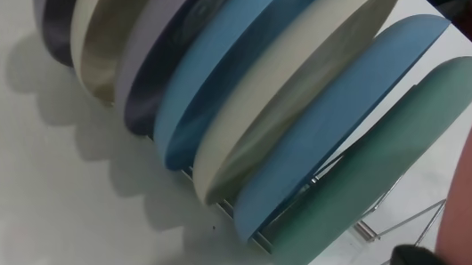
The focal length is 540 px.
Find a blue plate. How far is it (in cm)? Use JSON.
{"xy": [357, 91], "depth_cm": 28.0}
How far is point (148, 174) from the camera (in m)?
0.41
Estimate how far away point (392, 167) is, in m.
0.29
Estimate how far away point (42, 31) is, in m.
0.34
